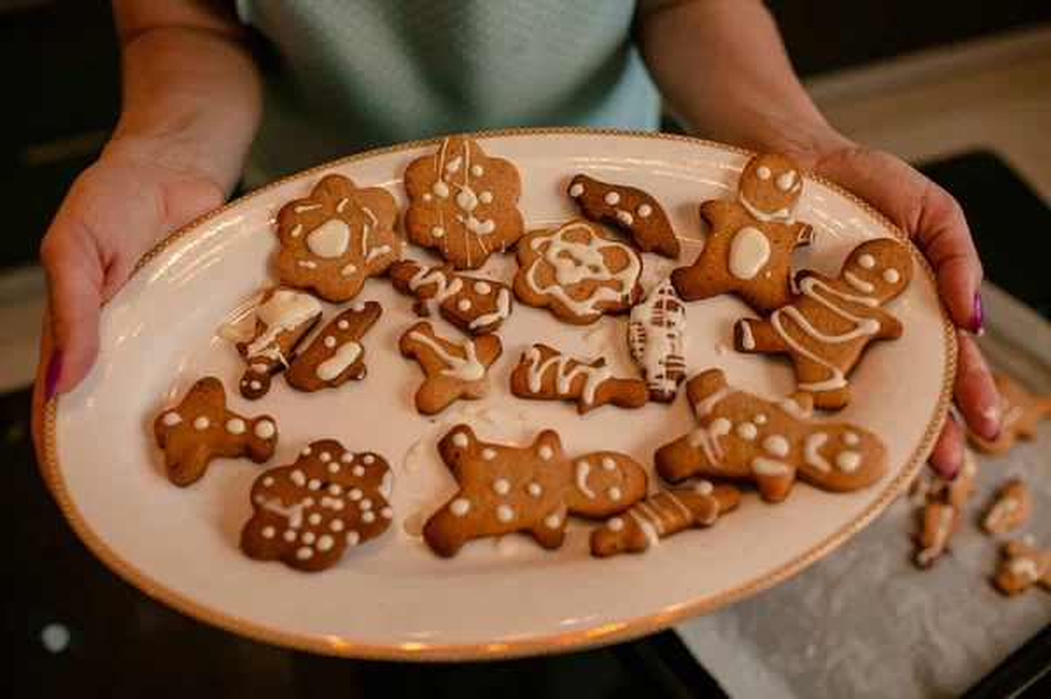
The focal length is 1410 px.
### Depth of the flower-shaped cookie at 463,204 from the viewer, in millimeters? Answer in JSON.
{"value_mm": 617}

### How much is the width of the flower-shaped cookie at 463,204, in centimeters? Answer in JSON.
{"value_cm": 5.5}

